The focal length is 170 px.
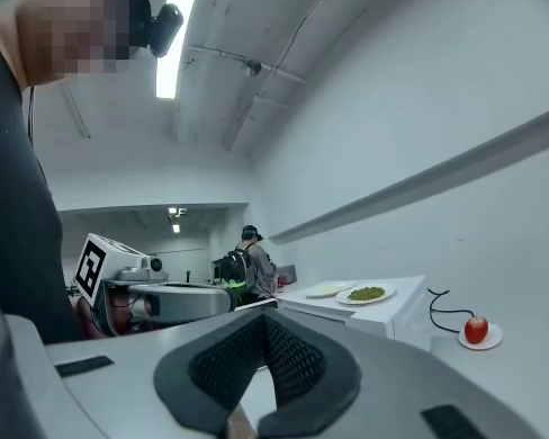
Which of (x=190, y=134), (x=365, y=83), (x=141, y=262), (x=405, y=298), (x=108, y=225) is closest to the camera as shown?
(x=141, y=262)

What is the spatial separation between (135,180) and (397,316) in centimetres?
307.3

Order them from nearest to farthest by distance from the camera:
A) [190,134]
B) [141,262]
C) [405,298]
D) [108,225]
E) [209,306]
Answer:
[209,306] < [141,262] < [405,298] < [190,134] < [108,225]

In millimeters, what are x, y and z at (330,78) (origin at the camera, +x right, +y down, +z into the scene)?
(588, -1477, 1465)

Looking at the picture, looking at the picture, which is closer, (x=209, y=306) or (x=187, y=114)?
(x=209, y=306)

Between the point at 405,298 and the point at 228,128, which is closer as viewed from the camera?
the point at 405,298

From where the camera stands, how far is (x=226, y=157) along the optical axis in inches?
115.80

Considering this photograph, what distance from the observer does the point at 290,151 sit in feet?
7.01

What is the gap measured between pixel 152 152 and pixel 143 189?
2.113ft

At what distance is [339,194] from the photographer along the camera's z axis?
156.4 cm

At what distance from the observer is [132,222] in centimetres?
419.6

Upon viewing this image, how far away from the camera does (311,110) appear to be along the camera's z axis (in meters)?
1.76

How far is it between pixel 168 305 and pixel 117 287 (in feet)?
0.22

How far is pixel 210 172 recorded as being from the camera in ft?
9.02

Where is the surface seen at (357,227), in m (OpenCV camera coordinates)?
(0.796, 0.076, 1.553)

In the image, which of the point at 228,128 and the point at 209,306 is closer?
the point at 209,306

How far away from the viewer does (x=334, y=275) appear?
181.4 centimetres

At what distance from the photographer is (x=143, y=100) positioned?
172.7cm

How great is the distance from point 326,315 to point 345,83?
74.05 inches

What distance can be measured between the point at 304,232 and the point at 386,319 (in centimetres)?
198.8

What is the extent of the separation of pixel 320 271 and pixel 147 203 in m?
2.61

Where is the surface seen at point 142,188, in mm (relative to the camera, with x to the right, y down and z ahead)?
(-1975, -489, 2147)

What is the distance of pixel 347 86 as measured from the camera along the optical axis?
1325mm
